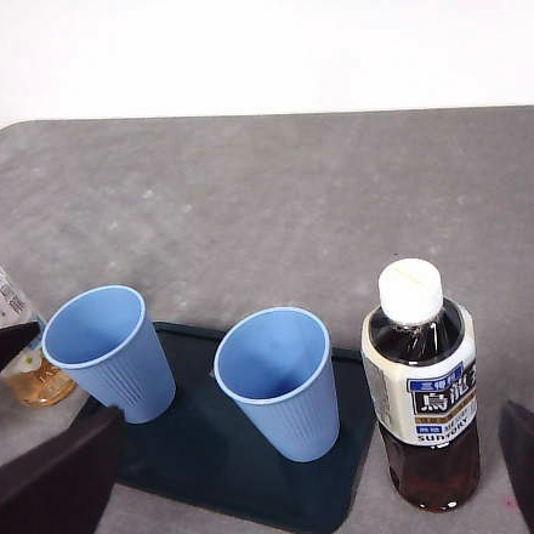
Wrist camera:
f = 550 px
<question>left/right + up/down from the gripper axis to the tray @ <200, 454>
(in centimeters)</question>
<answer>9.2cm left, 22.0cm down</answer>
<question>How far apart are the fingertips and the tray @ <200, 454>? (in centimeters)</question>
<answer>36.0cm</answer>
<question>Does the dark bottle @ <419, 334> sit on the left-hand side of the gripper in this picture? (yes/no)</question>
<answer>no</answer>
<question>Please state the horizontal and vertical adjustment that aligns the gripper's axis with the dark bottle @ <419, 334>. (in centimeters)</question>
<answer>5.3cm right, 4.8cm down</answer>
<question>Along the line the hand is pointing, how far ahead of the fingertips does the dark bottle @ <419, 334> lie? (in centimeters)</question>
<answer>14.4cm</answer>
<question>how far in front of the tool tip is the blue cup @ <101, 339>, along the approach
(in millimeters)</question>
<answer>323mm</answer>
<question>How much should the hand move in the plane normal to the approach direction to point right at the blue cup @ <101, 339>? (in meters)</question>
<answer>0.182m left, 0.140m down</answer>
